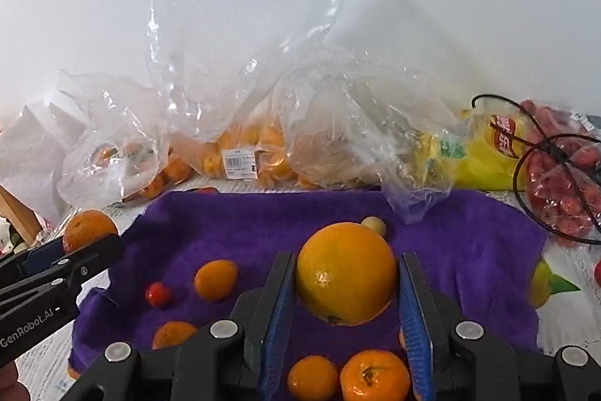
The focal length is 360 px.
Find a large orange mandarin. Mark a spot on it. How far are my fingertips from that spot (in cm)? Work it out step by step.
Where the fingertips would meet: pixel (350, 270), depth ≈ 12.9 cm
Large orange mandarin: pixel (347, 270), depth ≈ 10.4 cm
Ahead = object depth - fingertip depth = 10.4 - 12.9 = -2.5 cm
Right of the fingertips ≈ -0.1 cm
Down from the fingertips ≈ -0.7 cm
Total distance = √(ahead² + right² + down²) = √((-2.5)² + (-0.1)² + (-0.7)²) = 2.6 cm
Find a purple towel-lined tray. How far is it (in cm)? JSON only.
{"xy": [479, 250], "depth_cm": 26.4}
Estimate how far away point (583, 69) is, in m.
0.383
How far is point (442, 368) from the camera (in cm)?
6.9
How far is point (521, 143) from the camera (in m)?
0.355
